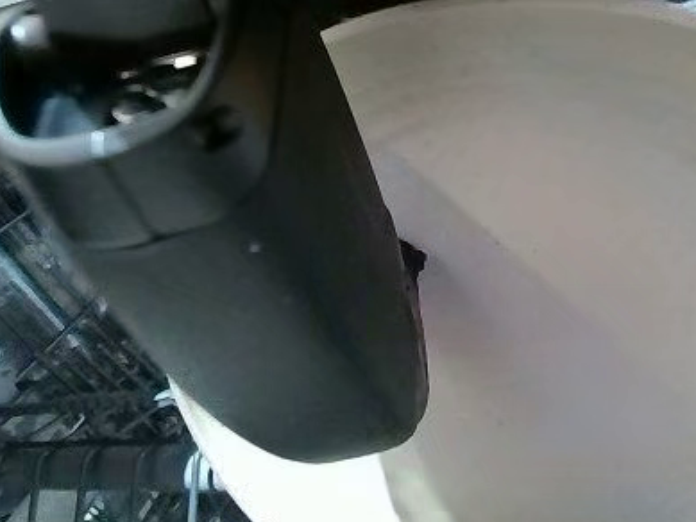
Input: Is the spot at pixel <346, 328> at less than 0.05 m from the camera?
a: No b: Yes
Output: a
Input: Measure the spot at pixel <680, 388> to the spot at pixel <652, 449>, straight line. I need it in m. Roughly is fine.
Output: 0.02 m.
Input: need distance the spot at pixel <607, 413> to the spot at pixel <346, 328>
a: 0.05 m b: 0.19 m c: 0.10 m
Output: c
